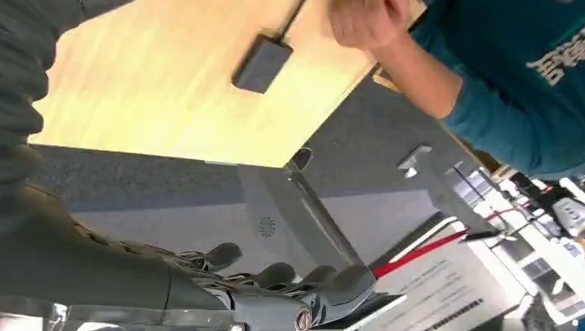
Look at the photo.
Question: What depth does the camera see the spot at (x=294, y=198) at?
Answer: 1637 millimeters

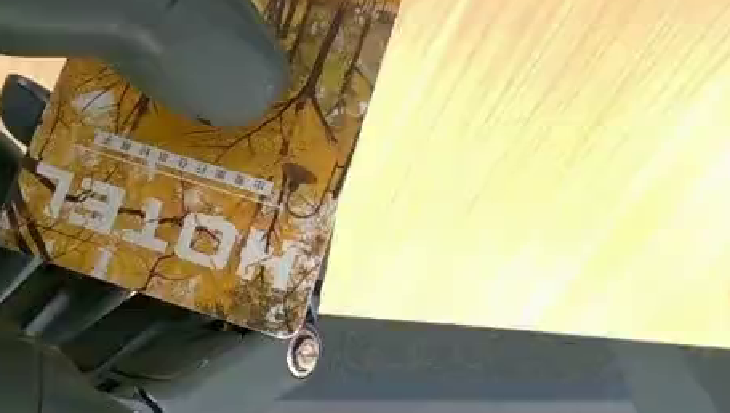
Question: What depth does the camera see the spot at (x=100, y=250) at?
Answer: 110 millimeters

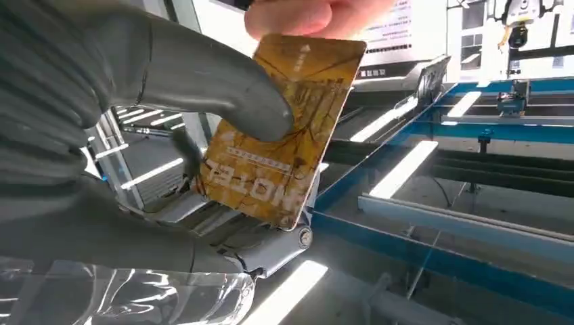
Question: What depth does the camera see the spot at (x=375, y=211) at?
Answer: 2426 millimeters

